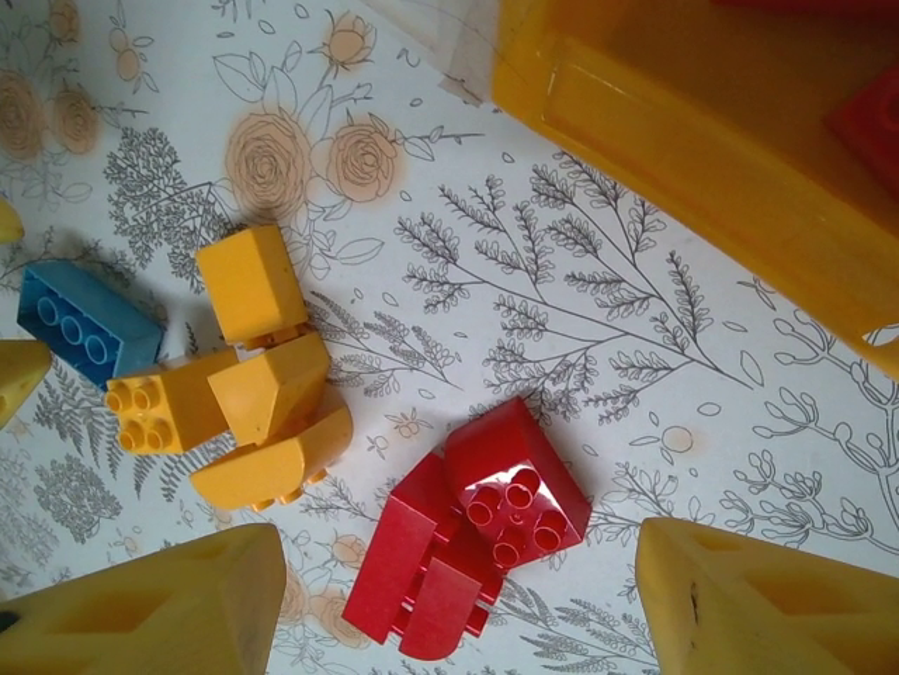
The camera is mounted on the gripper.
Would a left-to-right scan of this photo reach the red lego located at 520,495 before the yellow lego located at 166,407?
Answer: no
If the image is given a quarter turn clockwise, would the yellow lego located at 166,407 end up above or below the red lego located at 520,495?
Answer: above
